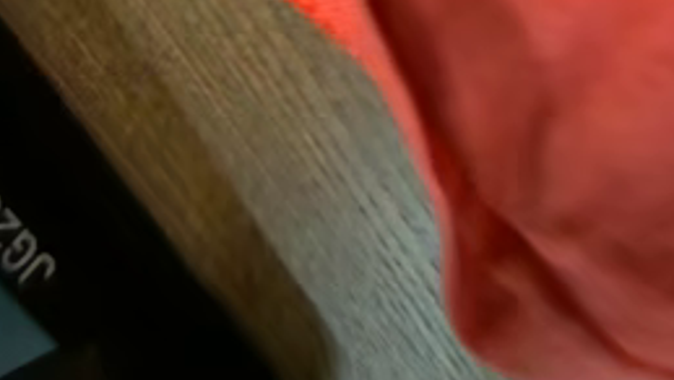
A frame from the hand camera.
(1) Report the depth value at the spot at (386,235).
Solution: Maybe 13.5 cm.
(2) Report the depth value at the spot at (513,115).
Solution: Maybe 11.0 cm.
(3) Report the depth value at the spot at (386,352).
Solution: Maybe 15.5 cm.
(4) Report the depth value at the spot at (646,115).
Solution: Maybe 10.1 cm.
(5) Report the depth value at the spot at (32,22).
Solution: Maybe 13.1 cm.
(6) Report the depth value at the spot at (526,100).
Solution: Maybe 10.8 cm.
